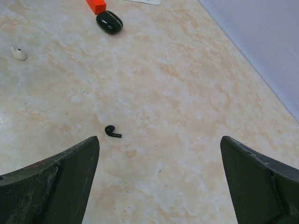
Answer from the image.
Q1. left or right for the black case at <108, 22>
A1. I'm going with left.

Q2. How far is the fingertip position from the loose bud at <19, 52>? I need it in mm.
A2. Something like 324 millimetres.

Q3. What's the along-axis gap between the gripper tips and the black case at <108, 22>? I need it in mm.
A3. That'd be 335 millimetres.

